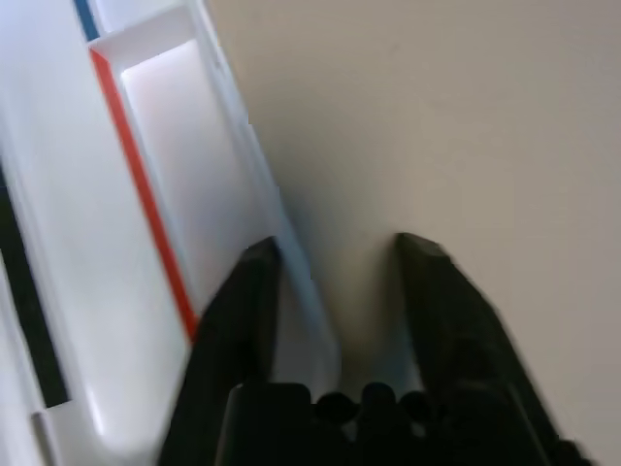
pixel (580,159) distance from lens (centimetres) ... 11
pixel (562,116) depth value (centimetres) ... 12
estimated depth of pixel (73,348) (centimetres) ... 11
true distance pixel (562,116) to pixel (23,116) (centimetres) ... 17
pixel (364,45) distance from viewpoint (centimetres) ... 13
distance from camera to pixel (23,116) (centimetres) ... 12
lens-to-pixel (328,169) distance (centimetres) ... 12
